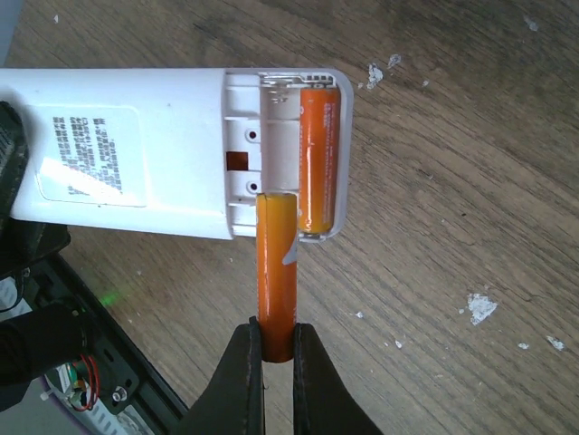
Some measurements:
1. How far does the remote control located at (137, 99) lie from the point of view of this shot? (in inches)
approx. 4.1 in
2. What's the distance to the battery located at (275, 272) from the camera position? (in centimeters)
approx. 8.5 cm
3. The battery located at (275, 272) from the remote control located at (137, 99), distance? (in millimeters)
approx. 67 mm
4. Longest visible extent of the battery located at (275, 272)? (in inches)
approx. 1.6 in
